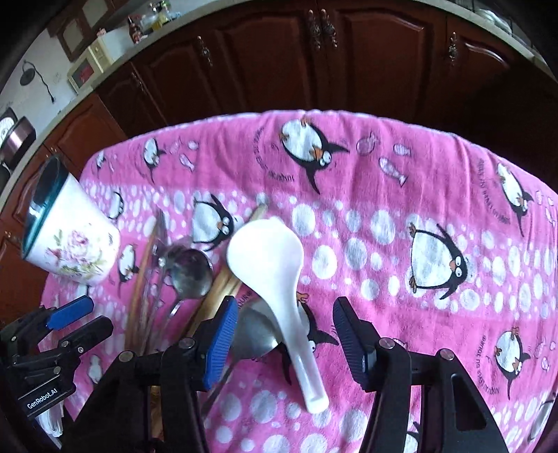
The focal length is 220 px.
<question>Which of the two, the steel spoon @ x=256, y=336 or the spot at x=397, y=93, is further from the camera?</question>
<answer>spot at x=397, y=93</answer>
